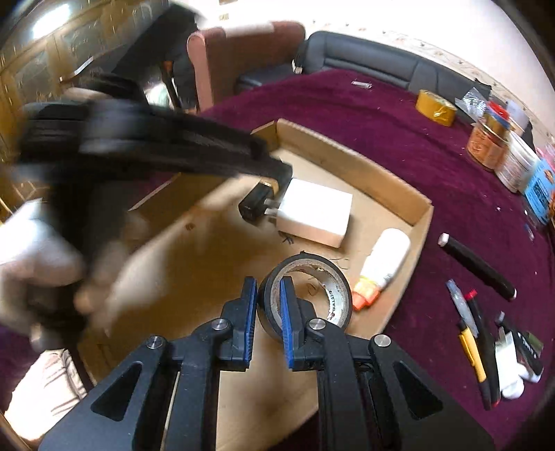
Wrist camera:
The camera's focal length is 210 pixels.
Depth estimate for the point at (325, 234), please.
Around 16.4cm
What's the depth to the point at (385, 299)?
Around 12.5cm
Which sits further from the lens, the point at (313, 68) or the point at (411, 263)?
The point at (313, 68)
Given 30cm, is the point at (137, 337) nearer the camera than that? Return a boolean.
True
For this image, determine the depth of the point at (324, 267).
Around 12.4cm
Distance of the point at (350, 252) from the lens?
Around 17.1cm
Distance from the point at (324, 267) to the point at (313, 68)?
Around 156.4cm
